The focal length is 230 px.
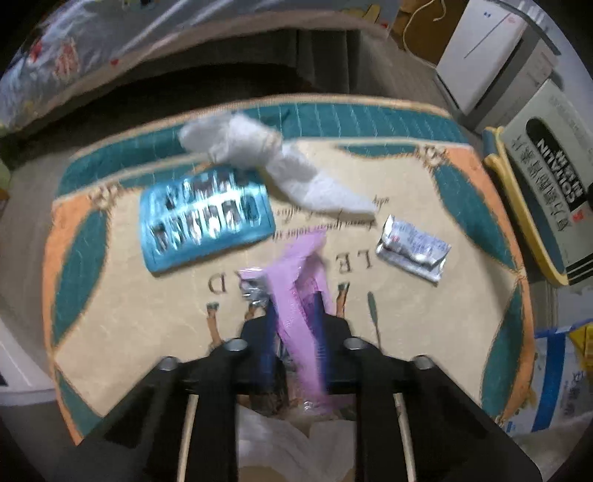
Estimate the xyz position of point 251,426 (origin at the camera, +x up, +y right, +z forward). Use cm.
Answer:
(-10.8, -2.7, 10.3)

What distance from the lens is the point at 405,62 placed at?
753mm

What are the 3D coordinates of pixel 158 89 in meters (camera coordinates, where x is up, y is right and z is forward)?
(0.520, -0.462, 0.524)

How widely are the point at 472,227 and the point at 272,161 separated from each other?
0.19m

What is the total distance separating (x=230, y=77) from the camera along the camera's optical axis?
0.55 metres

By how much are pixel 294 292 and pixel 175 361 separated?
6.2 cm

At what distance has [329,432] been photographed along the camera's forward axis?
10.6 centimetres

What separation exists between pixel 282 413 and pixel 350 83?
582mm

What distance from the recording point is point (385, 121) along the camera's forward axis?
200 millimetres

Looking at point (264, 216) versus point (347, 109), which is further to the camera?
point (347, 109)

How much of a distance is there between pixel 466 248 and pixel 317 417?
0.595 feet

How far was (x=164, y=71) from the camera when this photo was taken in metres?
0.36

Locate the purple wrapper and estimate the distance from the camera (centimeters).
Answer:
[297,282], 11.2 centimeters

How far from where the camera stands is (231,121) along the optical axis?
137mm

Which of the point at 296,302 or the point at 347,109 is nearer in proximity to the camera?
the point at 296,302

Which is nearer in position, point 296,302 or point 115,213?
point 296,302

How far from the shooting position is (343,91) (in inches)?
16.69

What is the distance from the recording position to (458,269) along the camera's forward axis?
0.16m
